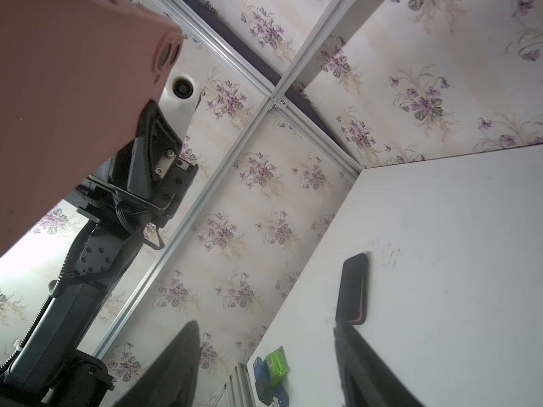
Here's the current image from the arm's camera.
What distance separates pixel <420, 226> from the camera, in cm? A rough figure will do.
48 centimetres
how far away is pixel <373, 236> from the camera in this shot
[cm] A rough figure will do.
57 centimetres
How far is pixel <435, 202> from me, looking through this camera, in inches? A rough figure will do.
19 inches
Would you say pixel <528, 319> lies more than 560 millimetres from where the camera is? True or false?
false
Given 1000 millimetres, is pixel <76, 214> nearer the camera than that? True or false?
true
